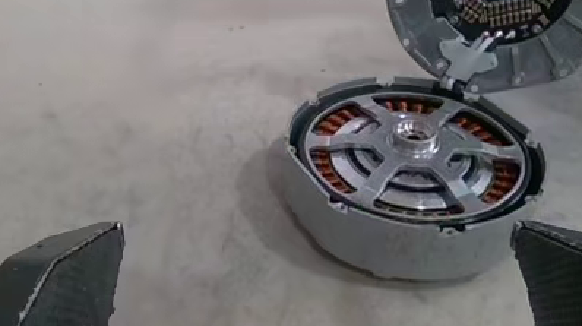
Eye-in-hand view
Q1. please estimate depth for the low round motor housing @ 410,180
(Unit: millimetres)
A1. 189 mm

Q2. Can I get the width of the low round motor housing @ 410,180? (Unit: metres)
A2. 0.082 m

